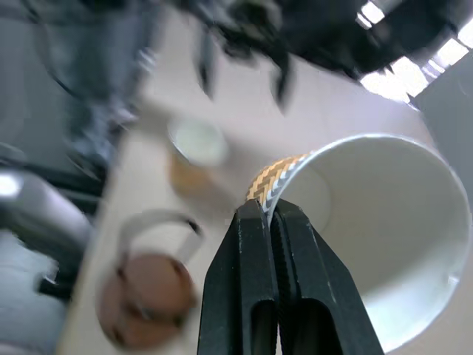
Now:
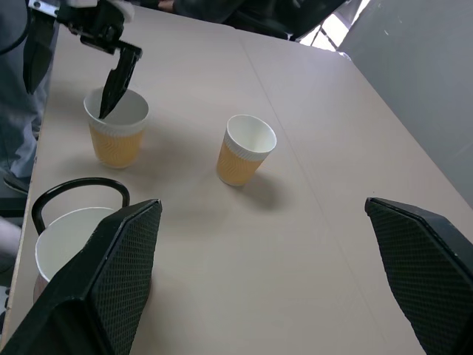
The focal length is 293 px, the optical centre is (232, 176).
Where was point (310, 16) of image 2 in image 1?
[387, 61]
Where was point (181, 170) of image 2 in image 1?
[236, 197]
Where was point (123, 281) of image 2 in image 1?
on the gripper
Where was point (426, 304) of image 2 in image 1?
on the gripper
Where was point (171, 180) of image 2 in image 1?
[226, 205]
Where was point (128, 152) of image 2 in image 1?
[195, 173]
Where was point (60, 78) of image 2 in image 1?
[148, 88]
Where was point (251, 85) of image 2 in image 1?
[316, 123]
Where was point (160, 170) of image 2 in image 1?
[217, 193]
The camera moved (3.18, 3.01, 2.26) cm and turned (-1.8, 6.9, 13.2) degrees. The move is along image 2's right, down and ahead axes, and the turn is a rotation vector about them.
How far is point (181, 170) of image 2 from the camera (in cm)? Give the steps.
Same point in image 1: (236, 197)
Lens distortion: small
Without the rotation = (236, 197) rotated by (1.8, -6.9, -13.2) degrees = (205, 191)
Parallax in x = 205 - 181 = 24 px
Pixels from centre = 205 - 232 = -27 px
Depth = (focal length * move right - pixels from centre * move ahead) / parallax = (293 * 3.18 - (-27) * 2.26) / 24 = (931.74 - (-61.02)) / 24 = 992.76 / 24 = 41.4 cm
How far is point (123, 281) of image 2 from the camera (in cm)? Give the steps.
Same point in image 1: it moves with the camera, so can't triangulate
Depth by eye ~ 6.9 cm
